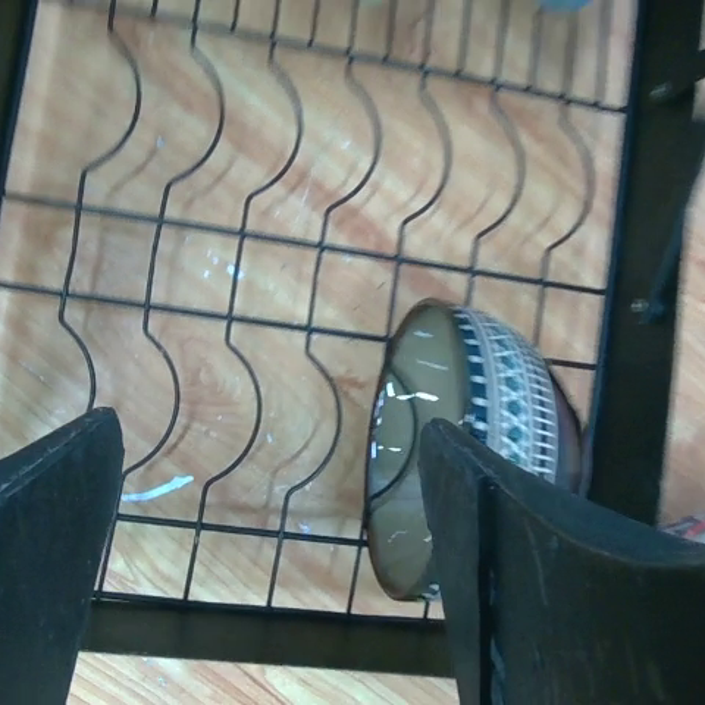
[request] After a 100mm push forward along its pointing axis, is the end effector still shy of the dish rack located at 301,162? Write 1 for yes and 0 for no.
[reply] 1
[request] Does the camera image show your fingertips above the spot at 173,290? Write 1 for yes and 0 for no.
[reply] 0.
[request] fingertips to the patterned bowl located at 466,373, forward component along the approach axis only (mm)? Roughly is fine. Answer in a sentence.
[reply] The forward offset of the patterned bowl located at 466,373 from the gripper's fingertips along the gripper's pointing direction is 37mm.
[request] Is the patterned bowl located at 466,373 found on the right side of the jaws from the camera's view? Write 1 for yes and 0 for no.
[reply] 1
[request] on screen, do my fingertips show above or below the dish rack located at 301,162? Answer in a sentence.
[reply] In the photo, the fingertips are below the dish rack located at 301,162.
